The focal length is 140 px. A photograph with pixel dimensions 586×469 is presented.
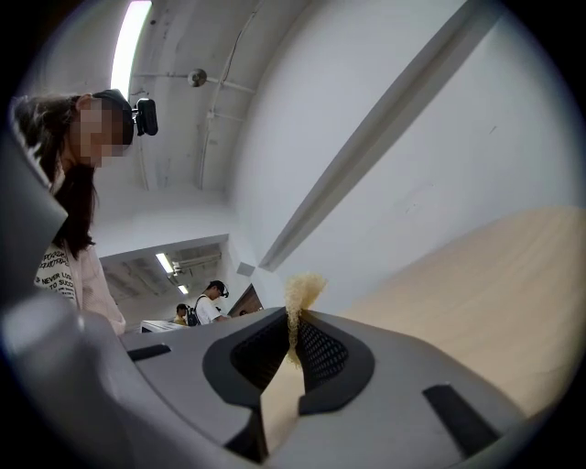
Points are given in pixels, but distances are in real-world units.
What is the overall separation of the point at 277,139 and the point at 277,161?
7.66 inches

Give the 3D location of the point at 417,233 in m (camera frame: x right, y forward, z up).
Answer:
(0.633, 0.563, 0.016)

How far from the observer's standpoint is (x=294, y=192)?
0.979 meters

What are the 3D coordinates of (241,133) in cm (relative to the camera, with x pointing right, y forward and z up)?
(-69.3, 149.7, 135.4)

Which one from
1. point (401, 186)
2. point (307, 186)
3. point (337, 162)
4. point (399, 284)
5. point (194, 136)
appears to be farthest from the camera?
point (194, 136)

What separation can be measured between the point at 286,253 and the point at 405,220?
3.542 feet

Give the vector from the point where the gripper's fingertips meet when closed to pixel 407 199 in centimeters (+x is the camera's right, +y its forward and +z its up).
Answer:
(59.1, 46.8, 24.3)

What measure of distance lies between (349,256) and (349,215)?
0.271 metres

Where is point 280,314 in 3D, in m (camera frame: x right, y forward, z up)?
(-0.010, 0.092, -0.057)

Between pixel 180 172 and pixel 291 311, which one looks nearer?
pixel 291 311

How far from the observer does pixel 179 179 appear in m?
1.798

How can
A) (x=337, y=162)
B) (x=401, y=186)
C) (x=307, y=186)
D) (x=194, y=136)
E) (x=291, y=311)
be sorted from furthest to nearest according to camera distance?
1. (x=194, y=136)
2. (x=307, y=186)
3. (x=337, y=162)
4. (x=401, y=186)
5. (x=291, y=311)

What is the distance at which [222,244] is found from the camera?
10.367ft

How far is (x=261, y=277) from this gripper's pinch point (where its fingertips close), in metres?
1.645

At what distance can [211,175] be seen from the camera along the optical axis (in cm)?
190.1

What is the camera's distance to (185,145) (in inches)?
56.65

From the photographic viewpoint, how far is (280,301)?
1.552m

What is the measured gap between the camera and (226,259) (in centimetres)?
313.8

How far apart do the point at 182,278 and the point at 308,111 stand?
5.415 meters

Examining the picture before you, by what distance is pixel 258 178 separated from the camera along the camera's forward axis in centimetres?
132.3

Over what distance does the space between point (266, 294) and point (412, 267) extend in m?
1.486

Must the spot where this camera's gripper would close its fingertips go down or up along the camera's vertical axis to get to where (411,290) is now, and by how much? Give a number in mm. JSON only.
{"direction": "down", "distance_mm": 142}

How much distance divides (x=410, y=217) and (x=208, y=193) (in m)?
2.572

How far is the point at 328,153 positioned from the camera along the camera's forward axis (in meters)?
0.713

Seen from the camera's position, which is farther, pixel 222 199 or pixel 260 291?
pixel 222 199

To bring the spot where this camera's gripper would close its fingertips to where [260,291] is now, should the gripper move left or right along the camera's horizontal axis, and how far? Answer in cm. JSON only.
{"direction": "left", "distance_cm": 43.3}

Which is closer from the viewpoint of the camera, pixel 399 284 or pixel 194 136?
pixel 399 284
